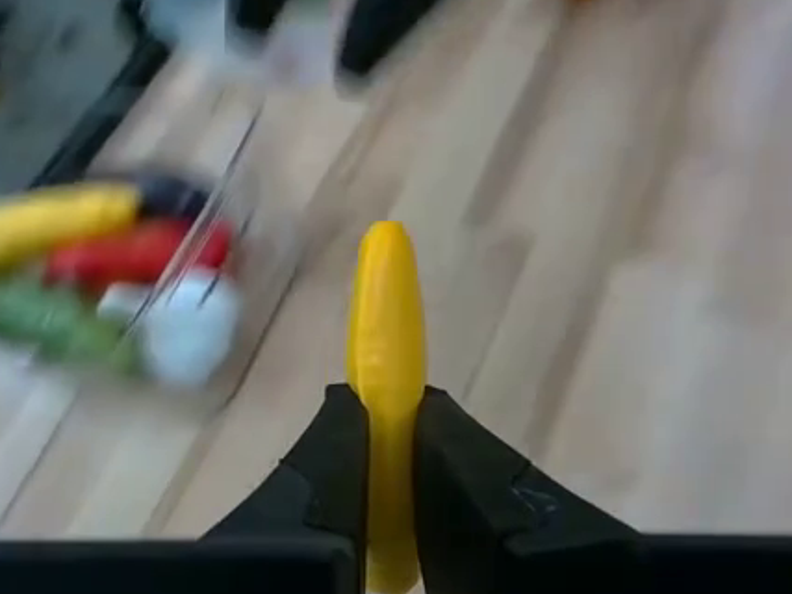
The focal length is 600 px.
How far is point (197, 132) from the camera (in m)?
0.474
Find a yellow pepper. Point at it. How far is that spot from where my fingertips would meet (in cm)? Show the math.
Where the fingertips would meet: at (389, 413), depth ≈ 11.0 cm
Yellow pepper: at (0, 231), depth ≈ 36.5 cm
Forward = object depth − fingertip depth = 36.5 − 11.0 = 25.5 cm
Right of the fingertips ≈ -21.4 cm
Down from the fingertips ≈ -6.6 cm
Total distance = √(forward² + right² + down²) = √(25.5² + (-21.4)² + (-6.6)²) = 33.9 cm
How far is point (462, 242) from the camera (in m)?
0.348
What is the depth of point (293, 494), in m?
0.067
